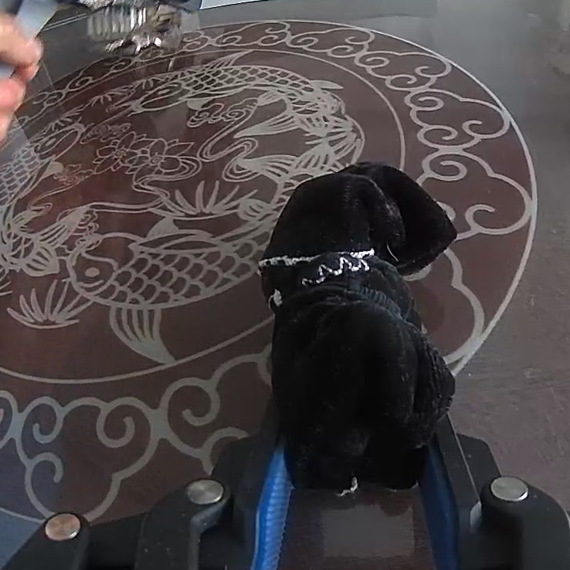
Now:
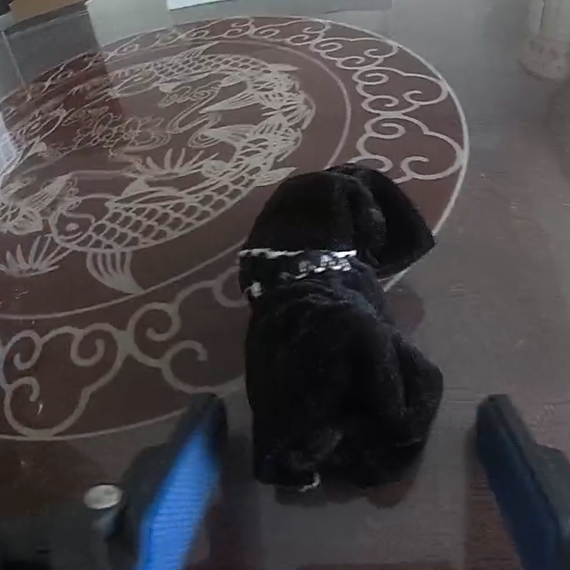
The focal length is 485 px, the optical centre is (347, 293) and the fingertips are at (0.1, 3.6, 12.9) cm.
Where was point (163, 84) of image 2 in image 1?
[191, 99]
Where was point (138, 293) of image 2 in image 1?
[170, 364]
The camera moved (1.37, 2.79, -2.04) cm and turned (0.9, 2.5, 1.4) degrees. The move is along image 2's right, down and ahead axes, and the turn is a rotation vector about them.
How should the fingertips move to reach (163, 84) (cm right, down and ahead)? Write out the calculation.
Same point in image 1: (191, 99)
Lens distortion: too large to triangulate
Depth by eye: about 27.7 cm
Right of the camera: about -11.9 cm
Down from the camera: about -13.6 cm
Offset = (right, down, depth) - fingertips = (-11.9, -13.6, 27.7) - (0.1, 3.6, 12.9) = (-12.0, -17.2, 14.8) cm
Between the fingers? no
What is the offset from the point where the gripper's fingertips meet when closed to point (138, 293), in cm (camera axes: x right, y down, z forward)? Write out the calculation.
Same point in image 1: (170, 364)
Lens distortion: large, but it mostly cancels out here
Corrected for the turn = (170, 364) rotated by (-0.9, -2.5, -1.4) degrees = (147, 378)
Disparity in y = 378 - 293 = 85 px
Pixels from centre = 378 - 293 = 85 px
Depth = (focal length * move down - pixels from centre * move ahead) / disparity = (485 * 2.79 - 85 * (-2.04)) / 85 = (1353.15 - (-173.4)) / 85 = 1526.55 / 85 = 18.0 cm
Right of the camera: about -8.3 cm
Down from the camera: about 0.0 cm
Offset = (right, down, depth) - fingertips = (-8.3, 0.0, 18.0) - (0.1, 3.6, 12.9) = (-8.4, -3.6, 5.1) cm
Between the fingers? no
